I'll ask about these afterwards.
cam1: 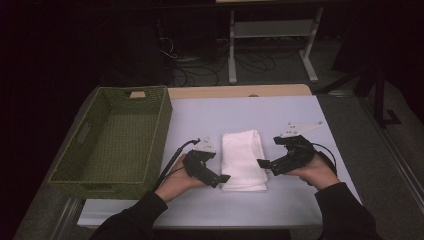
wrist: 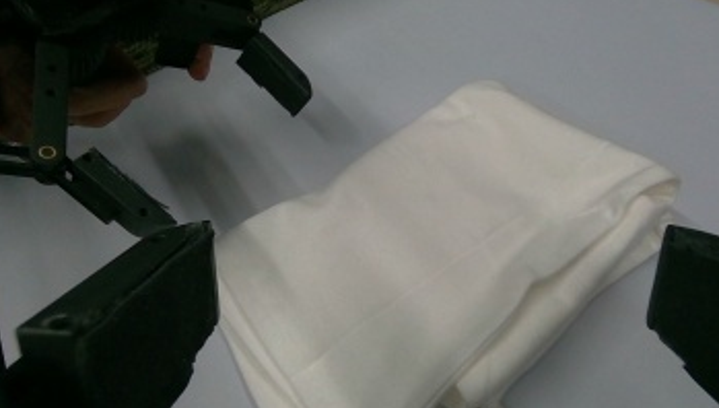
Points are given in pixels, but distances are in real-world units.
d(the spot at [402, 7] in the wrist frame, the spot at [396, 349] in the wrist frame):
0.293 m
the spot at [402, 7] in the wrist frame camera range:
0.372 m
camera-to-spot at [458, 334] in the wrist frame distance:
0.181 m
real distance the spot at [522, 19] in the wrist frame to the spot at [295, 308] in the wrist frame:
0.281 m
